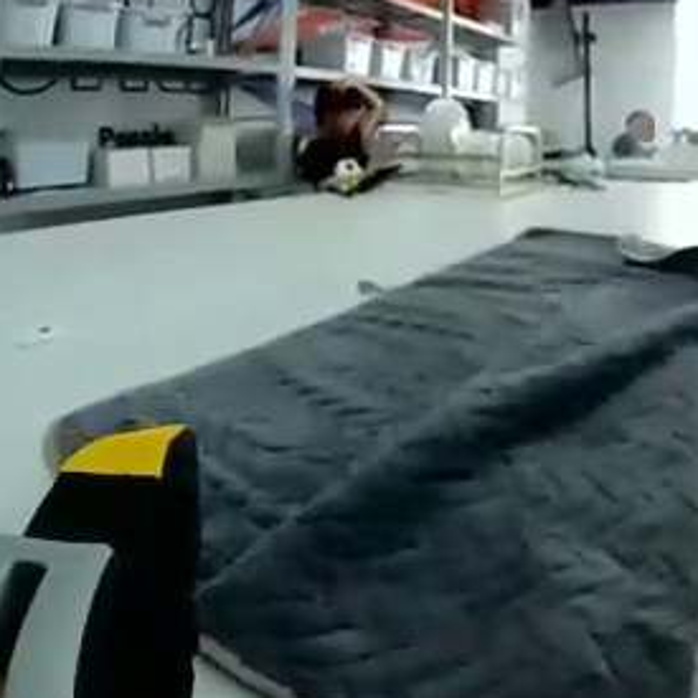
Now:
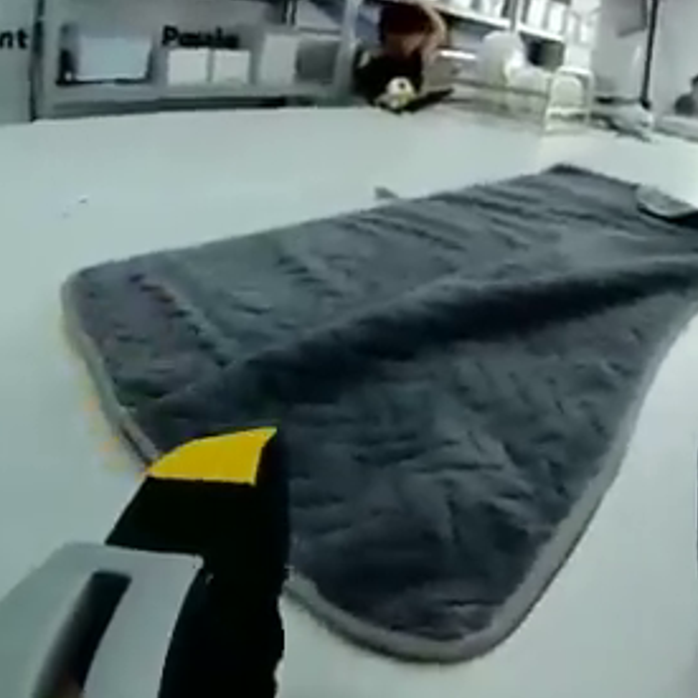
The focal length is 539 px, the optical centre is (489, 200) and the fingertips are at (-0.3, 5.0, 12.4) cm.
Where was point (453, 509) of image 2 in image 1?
[598, 640]
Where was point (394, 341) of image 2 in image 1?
[454, 462]
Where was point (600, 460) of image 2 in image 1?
out of view
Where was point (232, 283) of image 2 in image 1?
[236, 415]
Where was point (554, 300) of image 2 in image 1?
[596, 381]
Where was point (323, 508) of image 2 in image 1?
[456, 675]
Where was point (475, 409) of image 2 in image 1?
[562, 520]
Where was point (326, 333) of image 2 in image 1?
[377, 467]
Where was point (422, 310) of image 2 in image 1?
[472, 422]
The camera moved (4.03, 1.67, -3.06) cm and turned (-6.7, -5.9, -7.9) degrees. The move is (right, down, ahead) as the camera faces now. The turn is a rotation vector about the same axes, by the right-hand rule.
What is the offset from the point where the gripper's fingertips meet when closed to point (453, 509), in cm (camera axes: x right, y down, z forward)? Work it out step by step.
Same point in image 1: (598, 640)
Lens distortion: too large to triangulate
Estimated depth ≈ 16.9 cm
Right of the camera ≈ -1.3 cm
Down from the camera ≈ 11.0 cm
From the fingertips = (right, down, depth) - fingertips = (-1.3, 11.0, 16.9) - (-0.3, 5.0, 12.4) = (-1.0, 6.0, 4.5) cm
Is that point where the fingertips would close? no
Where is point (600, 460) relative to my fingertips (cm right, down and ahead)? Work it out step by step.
Same point in image 1: out of view, so can't triangulate
Estimated depth ≈ 20.8 cm
Right of the camera ≈ 4.7 cm
Down from the camera ≈ 11.1 cm
From the fingertips = (right, down, depth) - fingertips = (4.7, 11.1, 20.8) - (-0.3, 5.0, 12.4) = (5.0, 6.1, 8.4) cm
Is that point where the fingertips would close? no
